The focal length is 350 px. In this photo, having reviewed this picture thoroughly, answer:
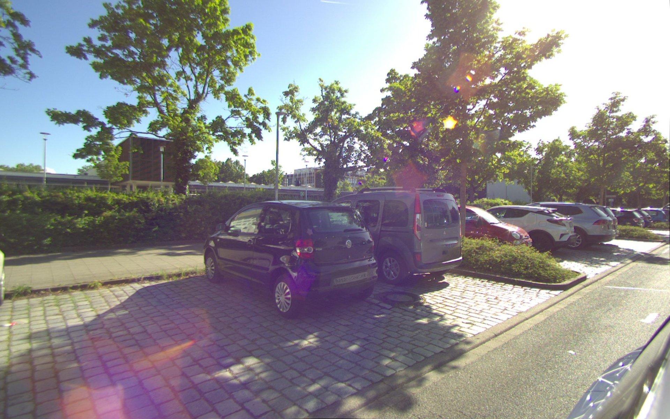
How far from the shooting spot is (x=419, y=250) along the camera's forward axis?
631 centimetres

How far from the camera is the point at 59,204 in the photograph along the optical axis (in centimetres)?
962

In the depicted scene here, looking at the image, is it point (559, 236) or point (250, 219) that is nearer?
point (250, 219)

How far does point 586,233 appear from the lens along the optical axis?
40.3 ft

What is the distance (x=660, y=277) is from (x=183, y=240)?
12278 millimetres

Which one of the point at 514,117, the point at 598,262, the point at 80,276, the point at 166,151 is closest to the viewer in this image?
the point at 80,276

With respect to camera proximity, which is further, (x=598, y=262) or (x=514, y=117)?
(x=598, y=262)

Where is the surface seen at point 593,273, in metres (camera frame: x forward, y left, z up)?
(7.82, -5.94, -1.47)

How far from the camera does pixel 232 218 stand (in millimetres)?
6102

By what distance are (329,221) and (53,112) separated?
11.4 metres

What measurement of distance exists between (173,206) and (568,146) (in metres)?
38.0

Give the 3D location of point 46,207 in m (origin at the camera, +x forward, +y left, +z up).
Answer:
(9.83, 8.07, -0.05)

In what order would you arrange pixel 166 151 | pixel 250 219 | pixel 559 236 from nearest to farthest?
pixel 250 219 → pixel 559 236 → pixel 166 151

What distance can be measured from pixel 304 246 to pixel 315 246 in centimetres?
17

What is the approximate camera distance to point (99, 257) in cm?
827

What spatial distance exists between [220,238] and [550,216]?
10139 mm

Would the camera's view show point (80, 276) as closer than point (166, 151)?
Yes

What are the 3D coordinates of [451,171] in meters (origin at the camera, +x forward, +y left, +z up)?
(29.58, -10.36, 2.77)

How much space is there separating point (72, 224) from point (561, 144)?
3998 centimetres

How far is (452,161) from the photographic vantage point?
9284 millimetres

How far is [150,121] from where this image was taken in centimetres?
1153

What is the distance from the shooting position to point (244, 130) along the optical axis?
14.5m

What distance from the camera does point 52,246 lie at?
8.86m
